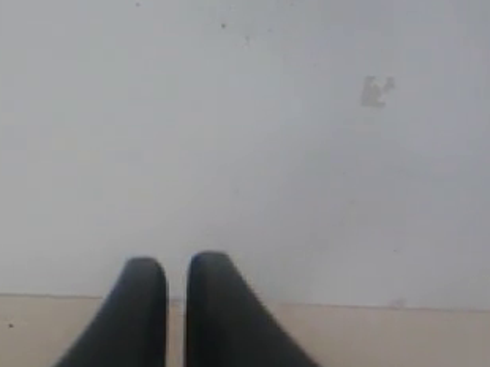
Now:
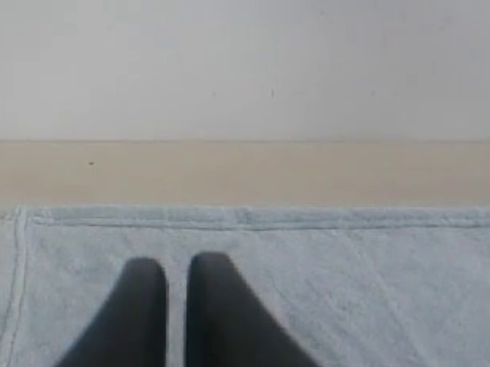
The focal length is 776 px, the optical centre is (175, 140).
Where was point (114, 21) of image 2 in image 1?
[41, 191]
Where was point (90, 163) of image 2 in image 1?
[9, 324]
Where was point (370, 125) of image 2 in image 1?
[276, 288]
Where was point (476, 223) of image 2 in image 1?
out of view
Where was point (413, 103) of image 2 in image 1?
[315, 271]
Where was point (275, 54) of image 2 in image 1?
[192, 225]
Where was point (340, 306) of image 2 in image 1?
out of view
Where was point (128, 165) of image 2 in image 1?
[46, 328]
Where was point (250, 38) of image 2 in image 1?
[169, 210]
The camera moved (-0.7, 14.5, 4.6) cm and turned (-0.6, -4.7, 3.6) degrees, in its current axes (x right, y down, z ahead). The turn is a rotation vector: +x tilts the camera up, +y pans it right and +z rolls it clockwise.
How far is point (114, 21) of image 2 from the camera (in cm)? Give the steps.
In image 1: (41, 191)
Lens distortion: small
With the camera's turn undone = (41, 191) rotated by (0.6, 4.7, -3.6) degrees = (109, 189)
Disparity in y = 189 - 21 = 168 px
Pixels from centre = 189 - 140 = 49 px
Depth = (focal length * move down - pixels from centre * move ahead) / disparity = (776 * 14.5 - 49 * 4.6) / 168 = (11252 - 225.4) / 168 = 11026.6 / 168 = 65.6 cm
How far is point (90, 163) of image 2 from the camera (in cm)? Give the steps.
In image 1: (9, 324)
Lens distortion: small
With the camera's turn undone = (9, 324) rotated by (0.6, 4.7, -3.6) degrees = (86, 321)
Disparity in y = 321 - 163 = 158 px
Pixels from centre = 321 - 140 = 181 px
Depth = (focal length * move down - pixels from centre * move ahead) / disparity = (776 * 14.5 - 181 * 4.6) / 158 = (11252 - 832.6) / 158 = 10419.4 / 158 = 65.9 cm
